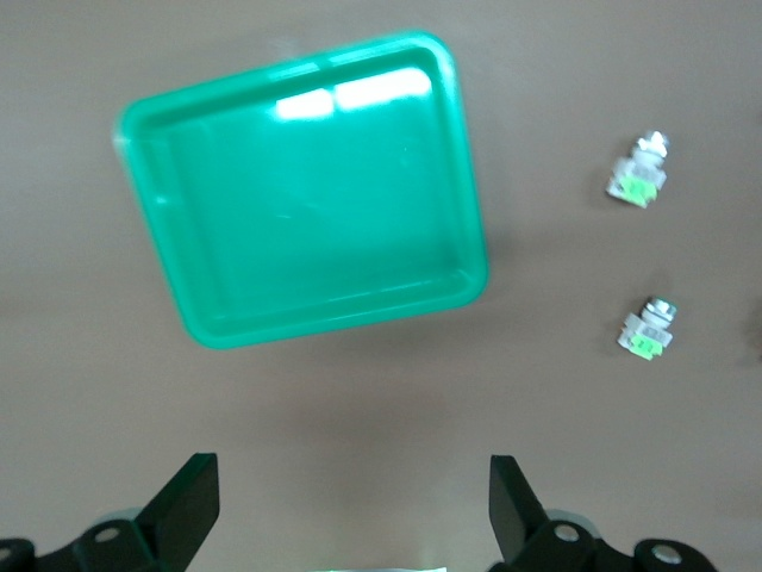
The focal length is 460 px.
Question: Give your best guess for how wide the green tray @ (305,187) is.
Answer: approx. 13in

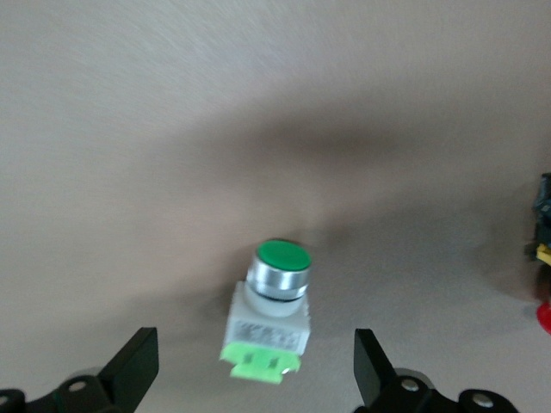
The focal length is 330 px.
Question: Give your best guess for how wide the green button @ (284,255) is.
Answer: approx. 1in

